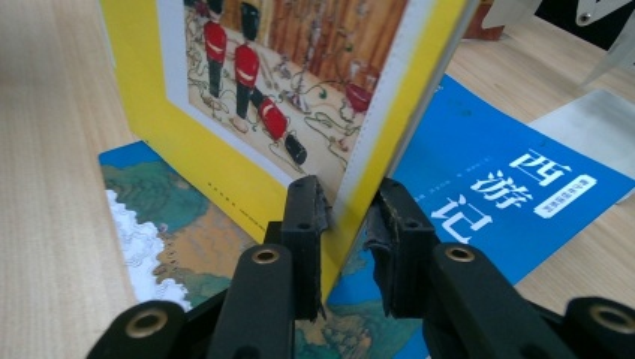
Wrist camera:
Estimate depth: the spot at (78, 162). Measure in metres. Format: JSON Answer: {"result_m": 0.207}
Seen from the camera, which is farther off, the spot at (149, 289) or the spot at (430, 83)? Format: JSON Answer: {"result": "spot at (149, 289)"}
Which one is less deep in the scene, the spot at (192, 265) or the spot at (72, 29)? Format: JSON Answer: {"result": "spot at (192, 265)"}
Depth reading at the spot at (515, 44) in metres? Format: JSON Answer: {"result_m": 0.360}
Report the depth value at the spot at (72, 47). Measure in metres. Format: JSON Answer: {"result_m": 0.286}
